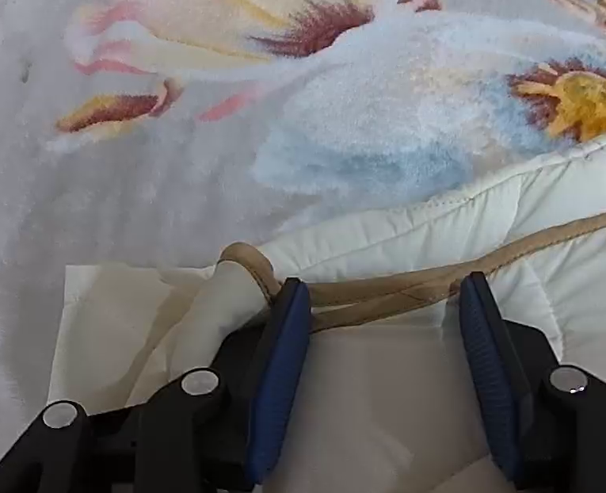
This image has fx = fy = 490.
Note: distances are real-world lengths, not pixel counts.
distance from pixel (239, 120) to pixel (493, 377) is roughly 5.1 in
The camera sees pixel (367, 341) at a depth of 4.6 in.
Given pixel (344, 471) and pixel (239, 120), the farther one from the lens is pixel (239, 120).
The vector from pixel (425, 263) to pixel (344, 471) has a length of 2.3 in.
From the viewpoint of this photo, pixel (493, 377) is 3.4 in away.
